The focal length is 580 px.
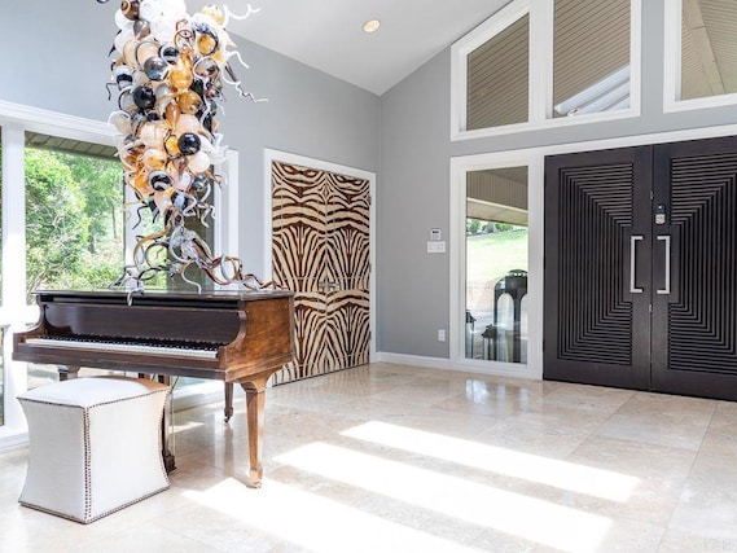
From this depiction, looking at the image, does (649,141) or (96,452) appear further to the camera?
(649,141)

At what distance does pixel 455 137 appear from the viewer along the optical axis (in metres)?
5.59

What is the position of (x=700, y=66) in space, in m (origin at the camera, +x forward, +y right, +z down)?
(4.52, 2.59, -1.64)

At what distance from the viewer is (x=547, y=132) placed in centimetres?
511

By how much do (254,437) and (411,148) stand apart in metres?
3.91

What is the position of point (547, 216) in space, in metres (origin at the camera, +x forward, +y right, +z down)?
(5.11, 1.58, -0.53)

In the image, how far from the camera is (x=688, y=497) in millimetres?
2566

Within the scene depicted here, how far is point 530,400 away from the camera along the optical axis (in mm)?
4398

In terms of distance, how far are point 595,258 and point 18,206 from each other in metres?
4.22

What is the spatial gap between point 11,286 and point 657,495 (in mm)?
3535

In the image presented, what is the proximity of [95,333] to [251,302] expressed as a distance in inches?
36.2

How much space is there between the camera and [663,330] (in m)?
4.61

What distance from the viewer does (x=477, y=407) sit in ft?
13.8

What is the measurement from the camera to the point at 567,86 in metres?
5.08

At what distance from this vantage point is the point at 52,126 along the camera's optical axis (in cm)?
338

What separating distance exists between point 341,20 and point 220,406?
3.20 m

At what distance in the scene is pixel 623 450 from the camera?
3233 millimetres

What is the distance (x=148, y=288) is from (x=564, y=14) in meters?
4.17

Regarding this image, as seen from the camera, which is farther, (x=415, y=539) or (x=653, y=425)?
(x=653, y=425)

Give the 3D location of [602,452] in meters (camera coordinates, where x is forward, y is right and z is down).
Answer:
(3.19, 1.29, 0.97)

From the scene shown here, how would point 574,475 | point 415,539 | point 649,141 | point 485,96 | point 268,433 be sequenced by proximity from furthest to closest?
point 485,96, point 649,141, point 268,433, point 574,475, point 415,539

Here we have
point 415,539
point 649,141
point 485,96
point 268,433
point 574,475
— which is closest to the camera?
point 415,539

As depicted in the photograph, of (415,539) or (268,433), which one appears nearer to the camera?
(415,539)
